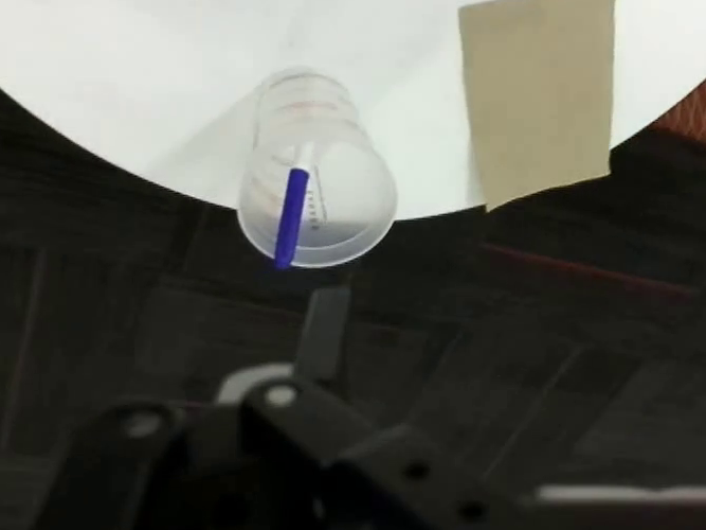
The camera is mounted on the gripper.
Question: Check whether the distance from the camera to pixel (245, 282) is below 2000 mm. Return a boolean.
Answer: true

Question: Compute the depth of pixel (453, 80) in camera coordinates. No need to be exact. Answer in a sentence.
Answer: The picture puts pixel (453, 80) at a depth of 536 mm.

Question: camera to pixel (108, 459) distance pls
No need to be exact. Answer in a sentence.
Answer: The depth at pixel (108, 459) is 104 mm.

